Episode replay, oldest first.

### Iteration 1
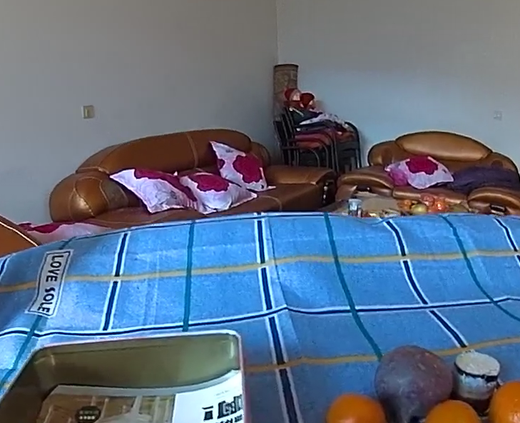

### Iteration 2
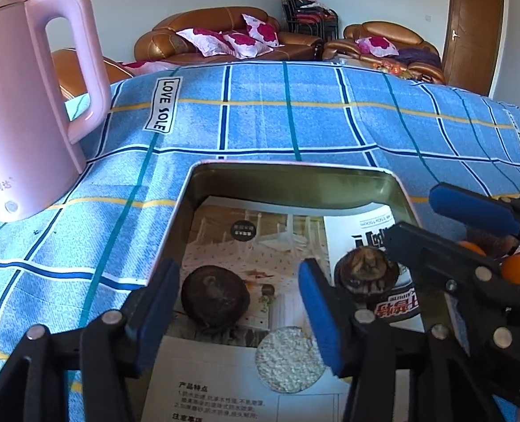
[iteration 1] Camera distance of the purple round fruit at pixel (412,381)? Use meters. Around 0.23 m
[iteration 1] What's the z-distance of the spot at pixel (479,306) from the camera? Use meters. Around 0.39 m
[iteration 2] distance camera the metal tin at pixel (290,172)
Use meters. Around 0.19 m
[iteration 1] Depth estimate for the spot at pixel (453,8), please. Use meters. Around 3.74 m
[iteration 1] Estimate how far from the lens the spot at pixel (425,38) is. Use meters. Around 3.93 m
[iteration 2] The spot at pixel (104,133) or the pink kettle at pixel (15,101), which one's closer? The pink kettle at pixel (15,101)
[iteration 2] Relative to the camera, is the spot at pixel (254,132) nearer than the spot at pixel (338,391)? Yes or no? No
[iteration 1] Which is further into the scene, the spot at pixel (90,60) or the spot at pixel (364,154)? The spot at pixel (364,154)
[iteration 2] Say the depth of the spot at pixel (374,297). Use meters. Around 0.14 m
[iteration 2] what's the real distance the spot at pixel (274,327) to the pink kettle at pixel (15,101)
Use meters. Around 0.28 m
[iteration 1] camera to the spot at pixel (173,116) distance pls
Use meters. Around 3.39 m
